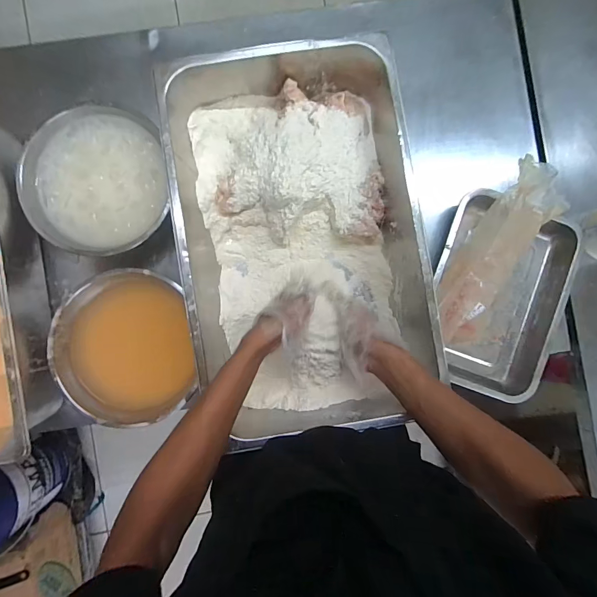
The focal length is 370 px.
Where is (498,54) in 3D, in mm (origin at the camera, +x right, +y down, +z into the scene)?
(348, -425, 638)

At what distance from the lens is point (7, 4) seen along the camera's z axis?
1423 mm

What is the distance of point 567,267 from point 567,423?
0.974ft

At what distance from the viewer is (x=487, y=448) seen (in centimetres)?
38.8

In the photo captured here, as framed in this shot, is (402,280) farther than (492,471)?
Yes

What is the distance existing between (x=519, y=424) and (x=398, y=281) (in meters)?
0.467

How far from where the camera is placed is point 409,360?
0.464 metres

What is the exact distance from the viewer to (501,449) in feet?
1.263

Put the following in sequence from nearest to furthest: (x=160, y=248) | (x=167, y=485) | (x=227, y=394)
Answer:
(x=167, y=485) → (x=227, y=394) → (x=160, y=248)

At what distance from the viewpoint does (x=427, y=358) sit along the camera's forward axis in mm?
501

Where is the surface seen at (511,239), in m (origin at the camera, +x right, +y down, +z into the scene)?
(0.302, -0.084, 0.520)

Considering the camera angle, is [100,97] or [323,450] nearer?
[323,450]

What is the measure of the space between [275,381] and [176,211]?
1.002ft

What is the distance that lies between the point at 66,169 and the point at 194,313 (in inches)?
12.99

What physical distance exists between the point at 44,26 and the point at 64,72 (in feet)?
4.422

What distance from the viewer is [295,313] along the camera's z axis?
47.7 centimetres

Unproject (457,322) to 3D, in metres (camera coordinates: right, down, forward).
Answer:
(0.235, 0.036, 0.541)

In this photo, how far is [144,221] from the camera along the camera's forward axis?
57.3cm

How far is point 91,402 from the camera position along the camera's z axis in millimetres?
546

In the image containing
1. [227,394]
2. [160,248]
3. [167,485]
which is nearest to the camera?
[167,485]

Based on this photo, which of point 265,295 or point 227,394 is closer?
point 227,394

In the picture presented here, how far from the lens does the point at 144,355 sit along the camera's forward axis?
22.00 inches

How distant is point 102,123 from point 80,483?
122.8cm
